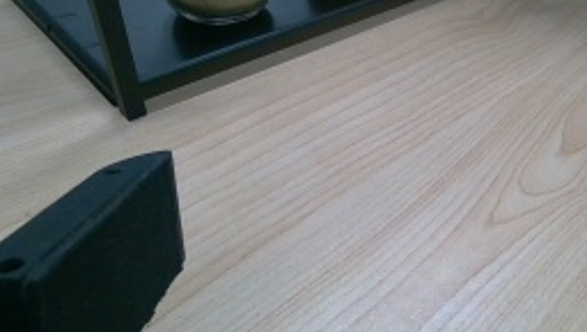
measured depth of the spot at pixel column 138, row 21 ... 0.365 m
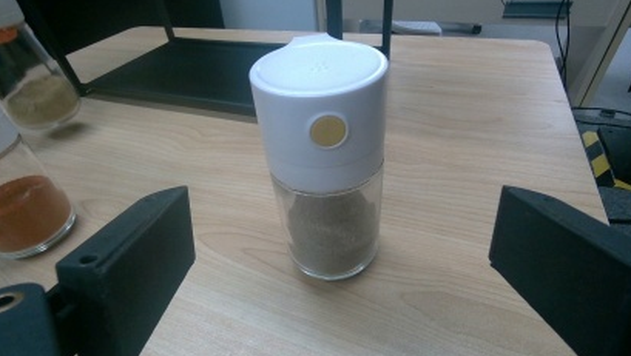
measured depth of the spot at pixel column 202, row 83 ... 0.478 m
